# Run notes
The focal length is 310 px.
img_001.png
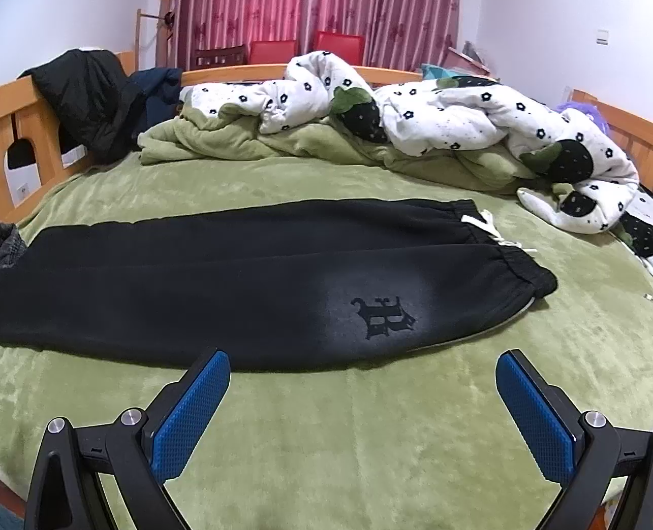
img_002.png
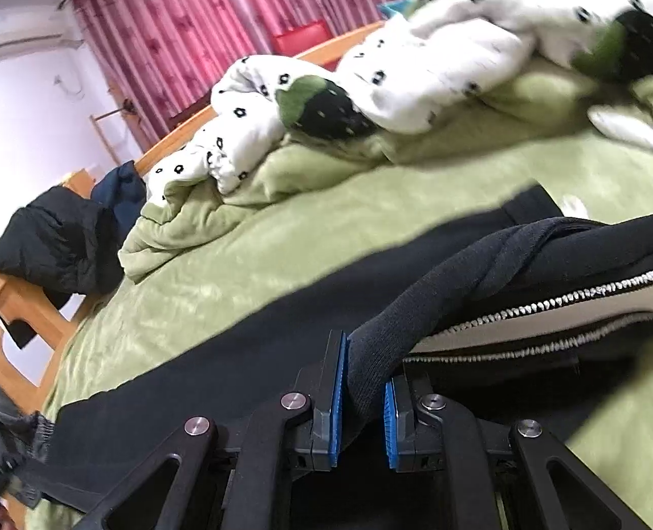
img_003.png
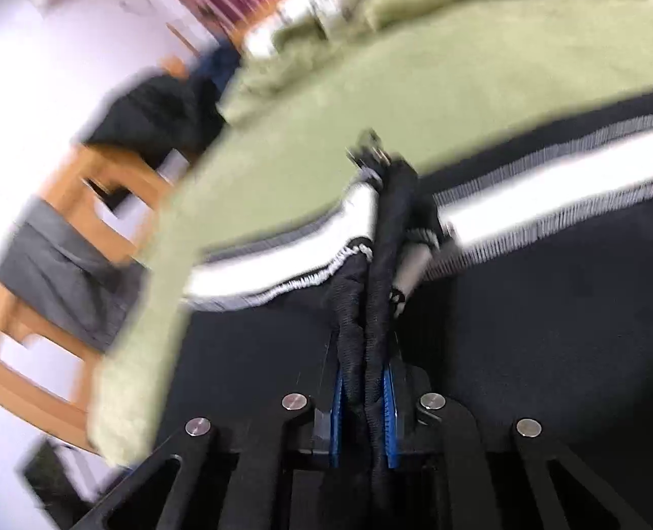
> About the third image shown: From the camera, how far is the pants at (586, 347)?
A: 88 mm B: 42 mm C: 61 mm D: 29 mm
A
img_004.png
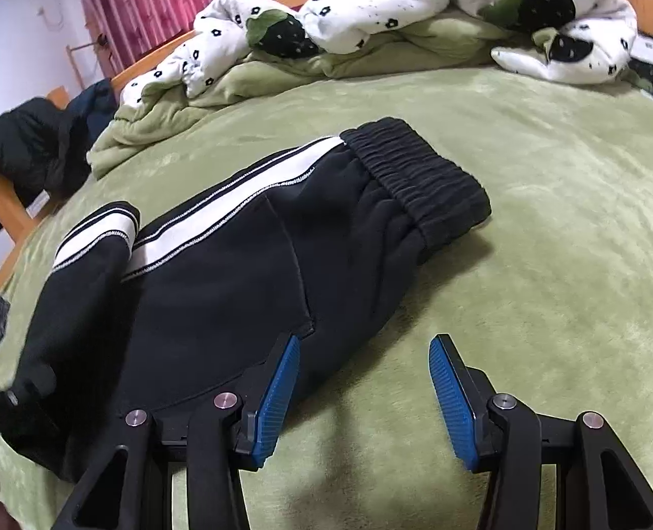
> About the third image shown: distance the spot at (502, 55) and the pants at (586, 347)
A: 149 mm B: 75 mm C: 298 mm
C
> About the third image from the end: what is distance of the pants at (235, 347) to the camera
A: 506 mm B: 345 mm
B
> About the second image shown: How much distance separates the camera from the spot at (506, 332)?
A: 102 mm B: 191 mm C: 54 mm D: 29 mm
A
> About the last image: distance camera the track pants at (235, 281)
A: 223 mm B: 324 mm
A
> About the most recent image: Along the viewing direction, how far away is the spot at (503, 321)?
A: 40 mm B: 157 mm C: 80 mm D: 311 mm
B
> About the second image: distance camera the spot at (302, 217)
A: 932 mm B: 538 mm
B
